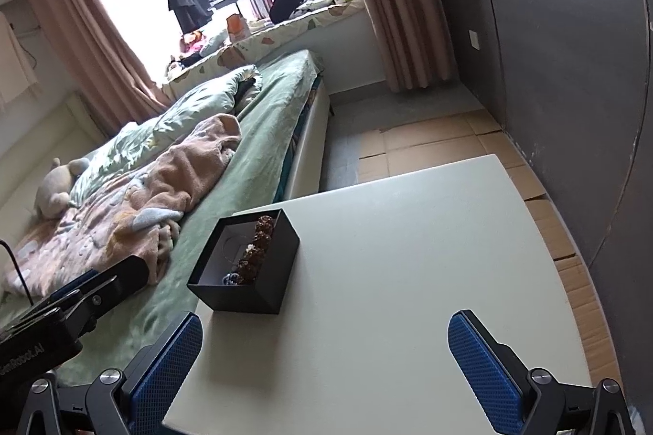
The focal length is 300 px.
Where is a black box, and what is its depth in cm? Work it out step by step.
Pixel: (233, 234)
Opposite edges: (229, 311), (258, 212)
Size in the image = sqrt((258 - 229)**2 + (311 - 212)**2) = 103 px
True size ~ 13.1 cm
Depth = focal length * true size / size in the image = 300 * 13.1 / 103 = 38.2 cm
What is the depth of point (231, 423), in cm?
24.0
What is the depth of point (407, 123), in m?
1.363
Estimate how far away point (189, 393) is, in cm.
27.9
